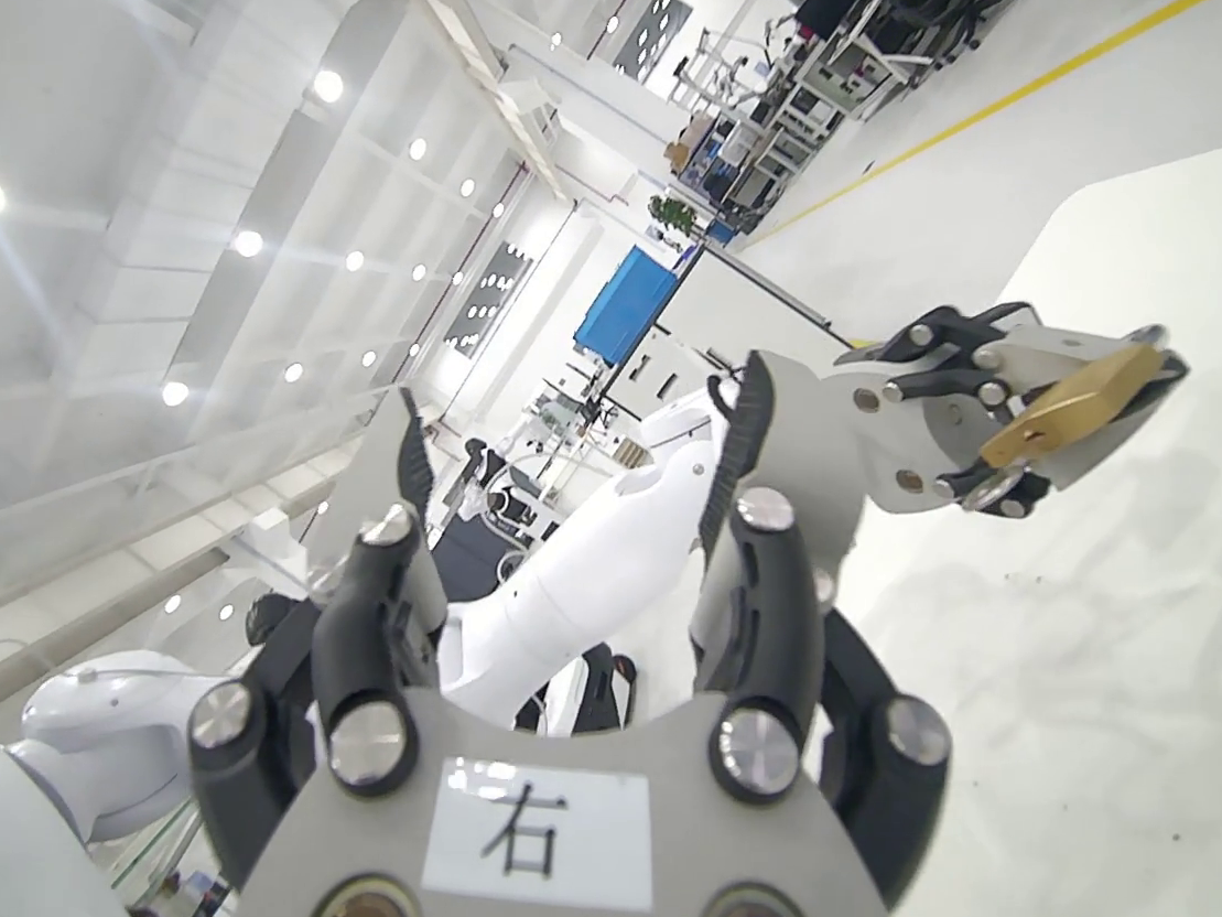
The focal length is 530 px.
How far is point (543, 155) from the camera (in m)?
5.55
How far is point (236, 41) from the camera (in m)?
2.65
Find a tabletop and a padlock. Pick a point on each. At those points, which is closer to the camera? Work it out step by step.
Tabletop: pixel (1101, 712), depth ≈ 23.9 cm
Padlock: pixel (1078, 405), depth ≈ 14.0 cm
Comparison: 14.0 < 23.9
Closer to the camera: padlock
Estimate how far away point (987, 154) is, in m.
2.19
